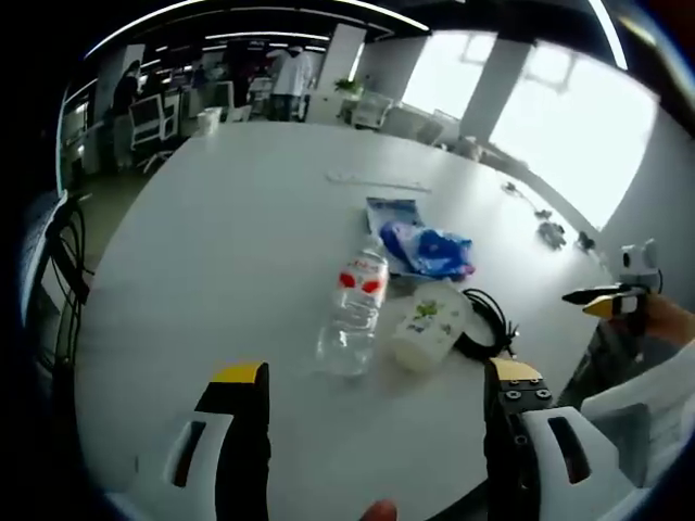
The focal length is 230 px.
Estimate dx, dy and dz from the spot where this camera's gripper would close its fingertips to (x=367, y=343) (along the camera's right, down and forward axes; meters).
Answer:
(0.000, 0.015, 0.068)

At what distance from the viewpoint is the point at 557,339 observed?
32.9cm

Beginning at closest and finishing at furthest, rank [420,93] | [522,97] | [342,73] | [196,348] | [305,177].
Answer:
[196,348]
[305,177]
[522,97]
[420,93]
[342,73]

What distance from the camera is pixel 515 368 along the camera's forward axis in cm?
8.9

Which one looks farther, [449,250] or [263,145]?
[263,145]

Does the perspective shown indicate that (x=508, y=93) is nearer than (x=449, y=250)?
No

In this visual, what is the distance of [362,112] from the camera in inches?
102.94

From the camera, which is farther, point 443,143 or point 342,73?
point 342,73

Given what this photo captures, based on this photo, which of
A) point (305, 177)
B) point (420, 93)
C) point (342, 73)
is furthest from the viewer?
point (342, 73)

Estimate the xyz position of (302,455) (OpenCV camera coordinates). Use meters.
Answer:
(-0.057, 0.157, 0.139)

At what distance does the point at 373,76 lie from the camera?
3.968m

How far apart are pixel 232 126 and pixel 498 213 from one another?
1.038 metres

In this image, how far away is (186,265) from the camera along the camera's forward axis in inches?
8.94

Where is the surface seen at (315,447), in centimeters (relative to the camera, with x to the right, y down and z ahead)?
(-4.7, 15.3, 14.8)

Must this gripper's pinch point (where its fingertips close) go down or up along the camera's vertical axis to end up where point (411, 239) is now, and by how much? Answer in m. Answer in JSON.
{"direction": "up", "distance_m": 0.092}

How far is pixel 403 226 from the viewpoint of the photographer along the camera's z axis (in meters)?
0.353

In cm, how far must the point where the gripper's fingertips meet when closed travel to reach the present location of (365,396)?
10.1

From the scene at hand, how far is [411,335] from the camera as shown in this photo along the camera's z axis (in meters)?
0.200

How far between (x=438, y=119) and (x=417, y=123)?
0.744 metres

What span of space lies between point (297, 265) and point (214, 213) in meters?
0.183

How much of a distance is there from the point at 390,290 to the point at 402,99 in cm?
461.8

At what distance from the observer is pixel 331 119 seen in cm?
266.1

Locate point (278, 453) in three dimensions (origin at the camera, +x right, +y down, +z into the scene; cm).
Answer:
(-7.7, 15.4, 13.4)

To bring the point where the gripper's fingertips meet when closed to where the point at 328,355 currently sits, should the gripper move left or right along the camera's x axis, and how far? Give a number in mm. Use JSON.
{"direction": "left", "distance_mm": 35}

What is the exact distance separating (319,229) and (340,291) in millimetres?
164

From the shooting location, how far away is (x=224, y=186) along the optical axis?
0.363 m

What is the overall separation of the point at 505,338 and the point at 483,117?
3122 millimetres
